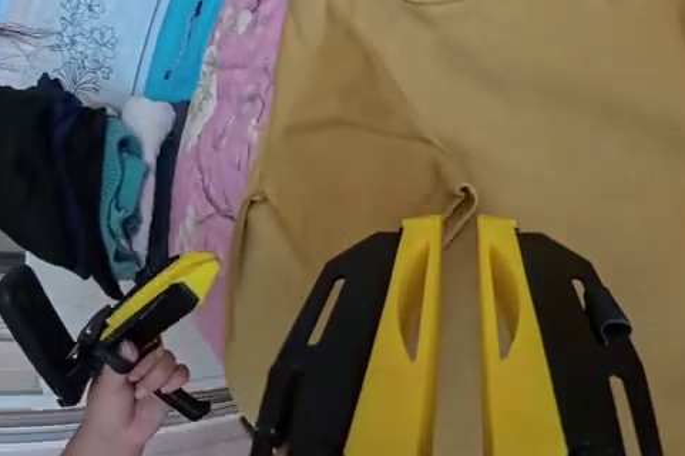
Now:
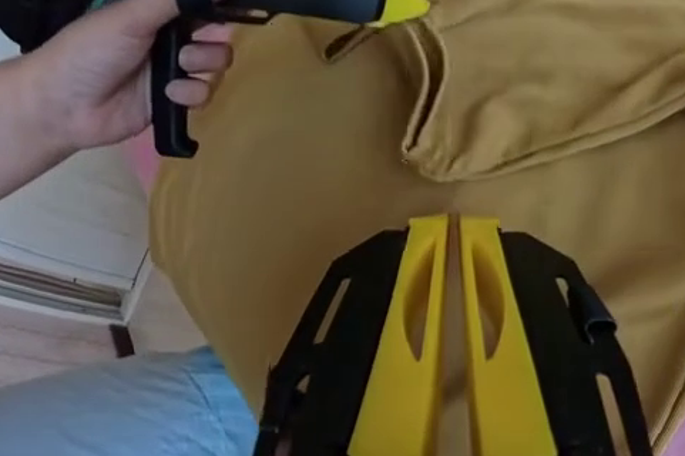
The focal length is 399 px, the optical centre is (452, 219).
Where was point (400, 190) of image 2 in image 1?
hidden
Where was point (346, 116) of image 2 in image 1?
hidden
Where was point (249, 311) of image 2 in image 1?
out of view
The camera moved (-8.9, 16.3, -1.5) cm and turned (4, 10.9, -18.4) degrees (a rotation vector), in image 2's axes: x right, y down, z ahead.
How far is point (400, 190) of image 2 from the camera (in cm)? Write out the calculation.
Match in image 1: hidden, so can't triangulate
Depth by eye ≈ 24.8 cm
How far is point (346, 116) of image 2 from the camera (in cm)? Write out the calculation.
Match in image 1: hidden, so can't triangulate
Depth by eye ≈ 28.6 cm
